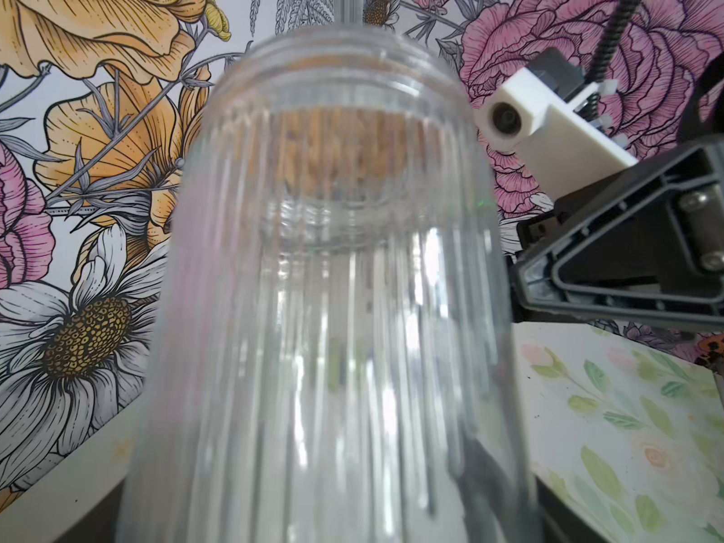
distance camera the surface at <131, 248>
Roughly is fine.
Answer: Roughly 0.36 m
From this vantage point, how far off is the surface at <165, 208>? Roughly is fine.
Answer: Roughly 0.39 m
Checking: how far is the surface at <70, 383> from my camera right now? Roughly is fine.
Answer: Roughly 0.35 m
